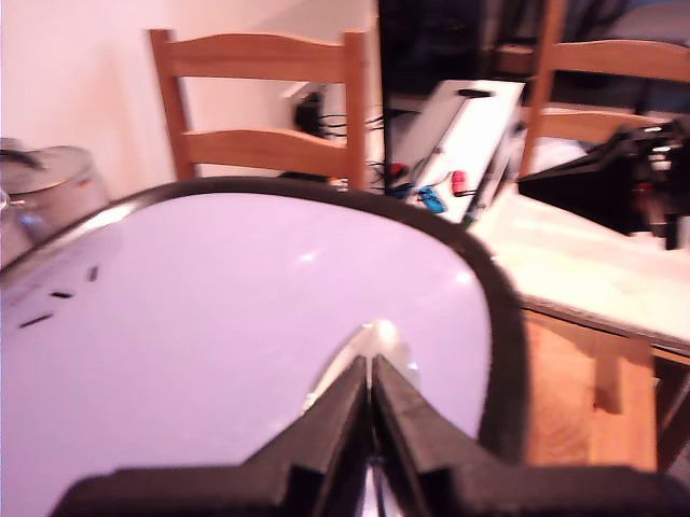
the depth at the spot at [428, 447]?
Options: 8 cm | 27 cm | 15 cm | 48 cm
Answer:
8 cm
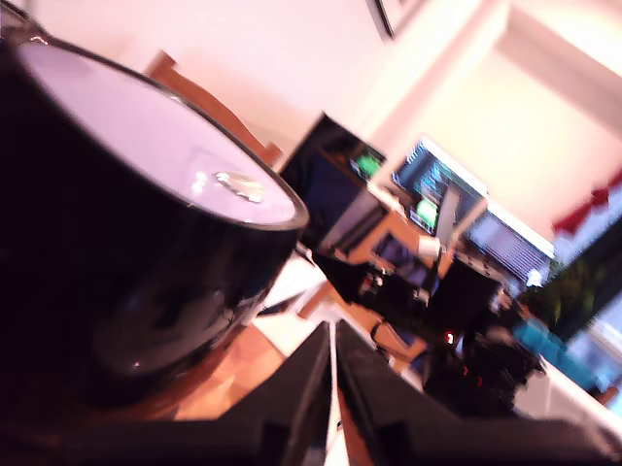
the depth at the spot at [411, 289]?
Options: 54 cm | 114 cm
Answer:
54 cm
